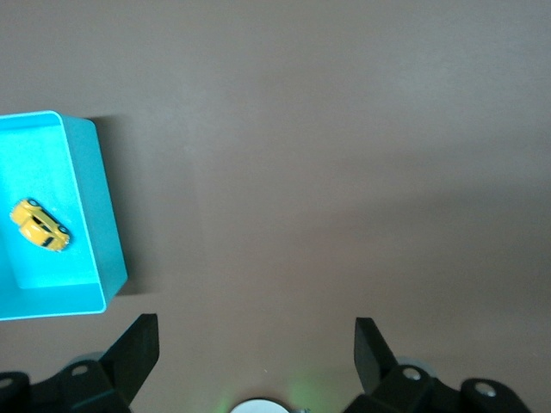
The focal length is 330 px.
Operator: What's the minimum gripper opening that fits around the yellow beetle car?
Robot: Approximately 5.2 centimetres.
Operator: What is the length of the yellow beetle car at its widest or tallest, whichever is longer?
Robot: Approximately 10.8 centimetres.
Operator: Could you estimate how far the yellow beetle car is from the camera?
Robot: Approximately 58.3 centimetres.
